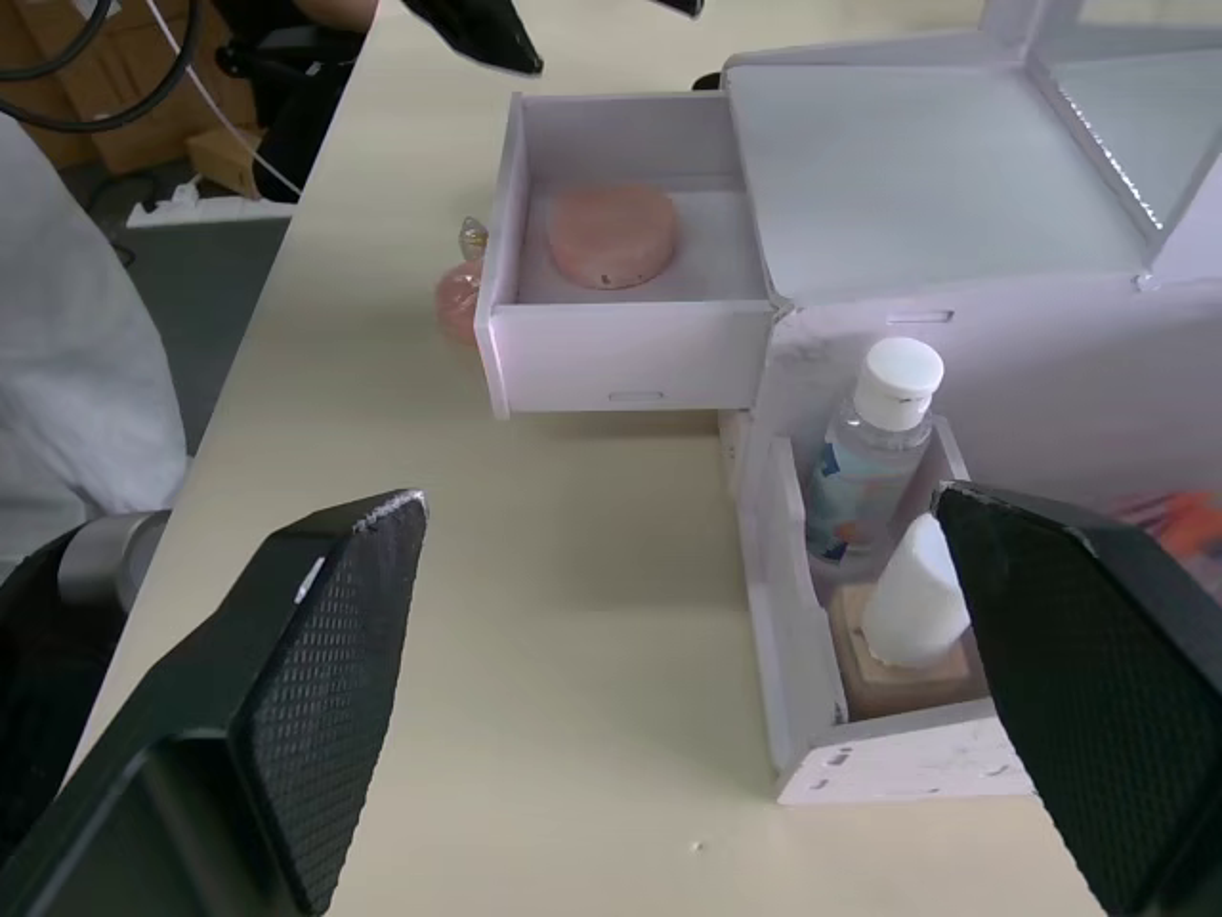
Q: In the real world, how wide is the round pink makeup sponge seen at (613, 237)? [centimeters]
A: 5.1 cm
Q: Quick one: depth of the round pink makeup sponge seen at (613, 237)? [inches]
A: 11.7 in
